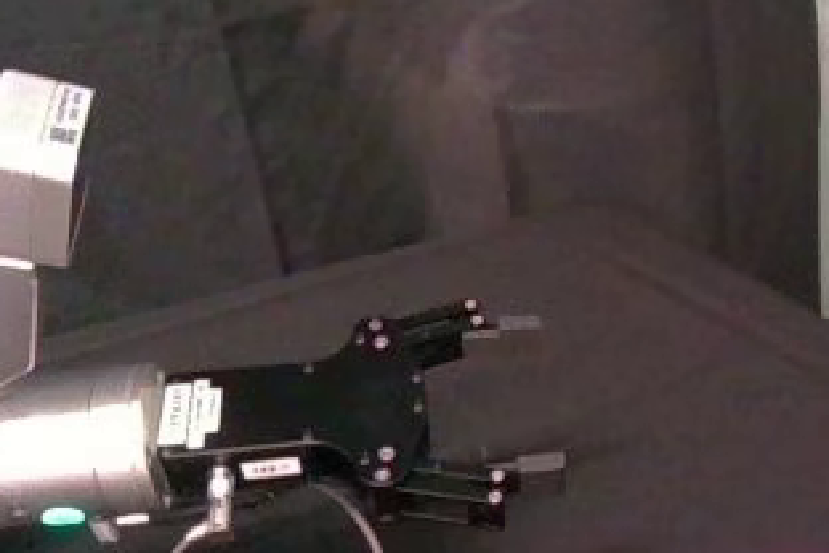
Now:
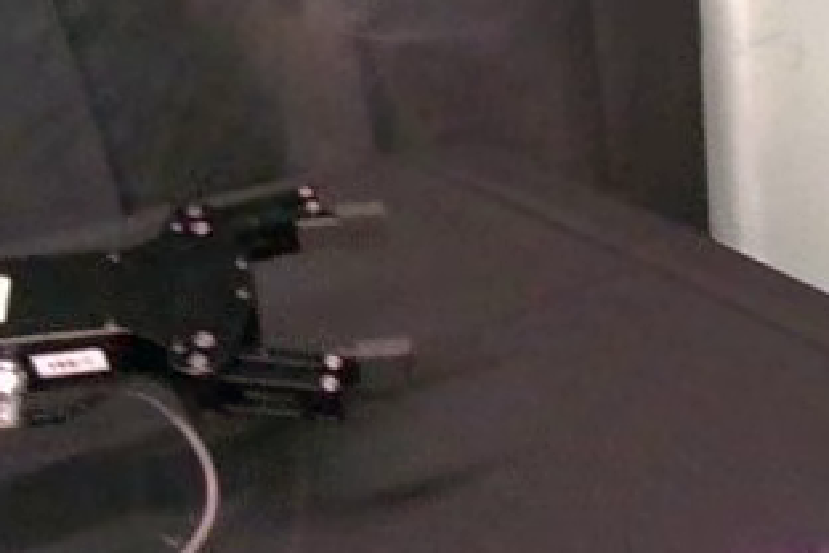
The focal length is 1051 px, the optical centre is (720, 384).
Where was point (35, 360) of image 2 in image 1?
[243, 465]
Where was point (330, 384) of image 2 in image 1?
[494, 497]
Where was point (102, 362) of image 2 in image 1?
[296, 468]
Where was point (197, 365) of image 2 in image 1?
[381, 478]
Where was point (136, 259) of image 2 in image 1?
[326, 370]
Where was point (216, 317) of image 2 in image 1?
[396, 431]
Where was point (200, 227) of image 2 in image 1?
[380, 340]
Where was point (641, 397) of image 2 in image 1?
[763, 489]
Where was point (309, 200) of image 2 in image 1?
[474, 313]
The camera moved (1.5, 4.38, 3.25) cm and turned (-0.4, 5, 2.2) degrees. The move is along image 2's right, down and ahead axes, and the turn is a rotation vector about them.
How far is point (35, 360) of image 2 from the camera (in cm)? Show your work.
Same point in image 1: (243, 465)
Lens distortion: too large to triangulate
Depth ≈ 34.7 cm
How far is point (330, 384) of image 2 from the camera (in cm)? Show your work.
Same point in image 1: (494, 497)
Lens distortion: small
Corrected for the turn = (494, 497) rotated by (0.4, -5, -2.2) degrees = (401, 503)
Disparity in y = 503 − 384 = 119 px
Pixels from centre = 503 − 384 = 119 px
Depth = (focal length × move down − pixels from centre × move ahead) ÷ disparity = (1051 × 4.38 − 119 × 3.25) ÷ 119 = (4603.38 − 386.75) ÷ 119 = 4216.63 ÷ 119 = 35.4 cm
